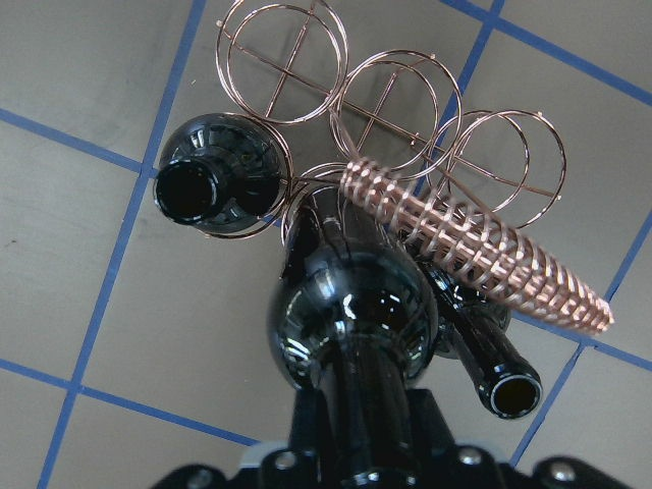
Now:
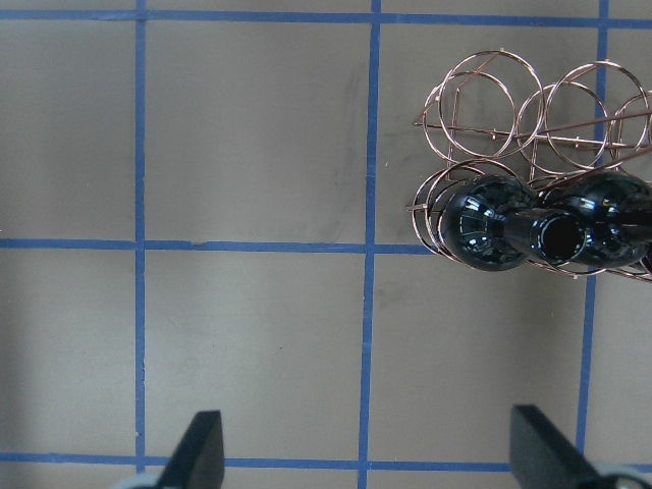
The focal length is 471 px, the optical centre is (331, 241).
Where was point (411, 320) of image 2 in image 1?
[168, 262]
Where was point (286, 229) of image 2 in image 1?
[53, 112]
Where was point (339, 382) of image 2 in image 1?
[71, 299]
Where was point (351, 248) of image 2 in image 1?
[124, 161]
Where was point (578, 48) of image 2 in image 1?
[453, 36]
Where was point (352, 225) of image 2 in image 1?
[133, 136]
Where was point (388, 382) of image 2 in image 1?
[125, 316]
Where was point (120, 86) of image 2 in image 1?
out of view
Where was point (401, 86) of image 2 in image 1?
out of view
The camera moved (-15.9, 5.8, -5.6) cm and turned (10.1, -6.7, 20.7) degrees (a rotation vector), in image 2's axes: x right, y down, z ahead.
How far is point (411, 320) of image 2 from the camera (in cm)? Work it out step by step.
In image 1: (168, 262)
Lens distortion: small
With the camera's turn undone = (168, 262) rotated by (-10.1, 6.7, -20.7) degrees = (255, 390)
Disparity in x = 255 - 411 = -156 px
Pixels from centre = 255 - 331 = -76 px
Depth = (focal length × move right - pixels from centre × move ahead) / disparity = (471 × (-15.9) - (-76) × (-5.6)) / (-156) = (-7488.9 - 425.6) / (-156) = -7914.5 / (-156) = 50.7 cm
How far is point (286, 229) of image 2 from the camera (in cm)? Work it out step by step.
In image 1: (53, 112)
Lens distortion: small
With the camera's turn undone = (53, 112) rotated by (-10.1, 6.7, -20.7) degrees = (114, 290)
Disparity in x = 114 - 286 = -172 px
Pixels from centre = 114 - 331 = -217 px
Depth = (focal length × move right - pixels from centre × move ahead) / disparity = (471 × (-15.9) - (-217) × (-5.6)) / (-172) = (-7488.9 - 1215.2) / (-172) = -8704.1 / (-172) = 50.6 cm
